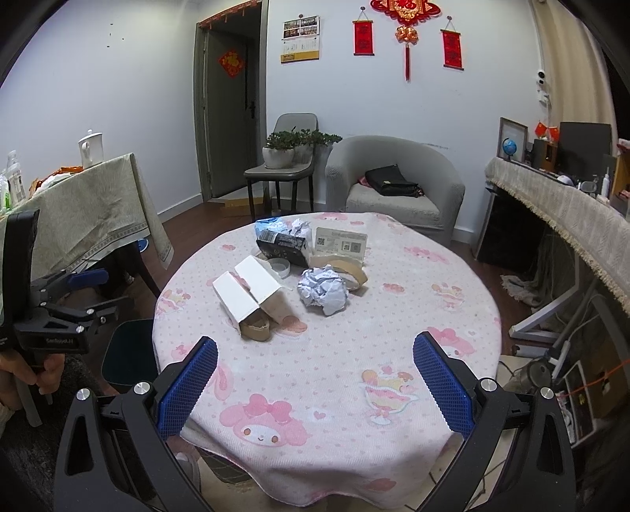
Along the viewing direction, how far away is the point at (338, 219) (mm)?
501 mm
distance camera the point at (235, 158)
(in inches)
100.8 in
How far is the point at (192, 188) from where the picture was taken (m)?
2.199 m
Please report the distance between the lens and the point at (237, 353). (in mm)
223 mm
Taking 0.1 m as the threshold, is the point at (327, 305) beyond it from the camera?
yep
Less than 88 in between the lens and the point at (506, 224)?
yep
